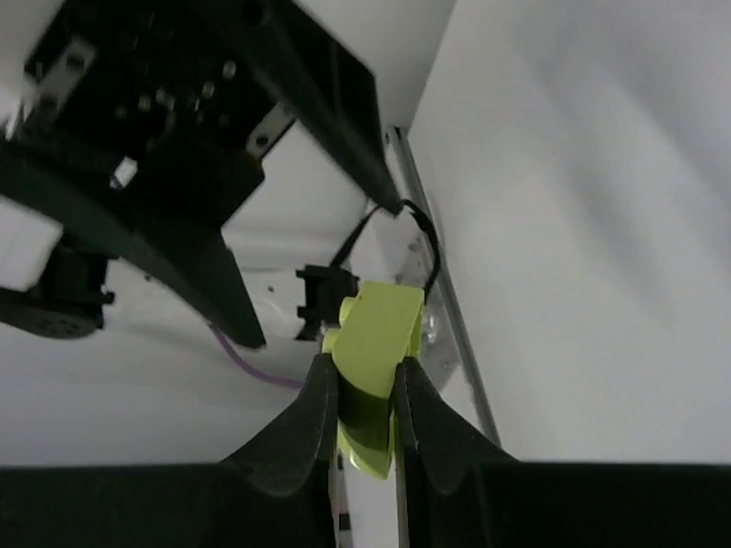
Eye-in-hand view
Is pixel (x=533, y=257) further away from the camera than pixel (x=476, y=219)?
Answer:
no
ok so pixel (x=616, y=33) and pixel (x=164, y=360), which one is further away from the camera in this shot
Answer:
pixel (x=164, y=360)
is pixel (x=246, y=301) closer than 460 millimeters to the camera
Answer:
yes
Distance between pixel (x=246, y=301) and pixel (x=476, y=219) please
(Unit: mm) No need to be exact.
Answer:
359 millimeters
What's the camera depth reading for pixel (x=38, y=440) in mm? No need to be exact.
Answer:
1190 millimeters
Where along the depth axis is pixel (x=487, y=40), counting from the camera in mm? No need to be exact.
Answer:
544 millimeters
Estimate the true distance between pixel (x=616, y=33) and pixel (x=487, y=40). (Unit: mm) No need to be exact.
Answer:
201 millimeters
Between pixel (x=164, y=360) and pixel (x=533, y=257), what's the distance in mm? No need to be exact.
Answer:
889 millimeters
